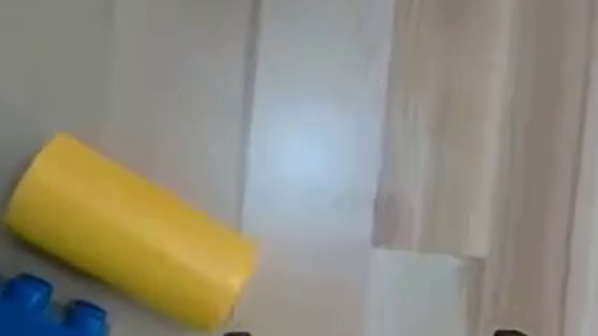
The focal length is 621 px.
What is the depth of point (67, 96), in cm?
17.6
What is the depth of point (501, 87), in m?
0.21
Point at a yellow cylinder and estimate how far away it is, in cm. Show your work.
Location: (129, 230)
Opposite edges: (23, 175), (239, 293)
Size in pixels = sqrt((239 - 23)^2 + (293 - 175)^2) = 246 px
Real size: about 6.1 cm
Distance from the camera = focal length * real size / size in pixels = 621 * 6.1 / 246 = 15.4 cm
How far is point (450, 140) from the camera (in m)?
0.21
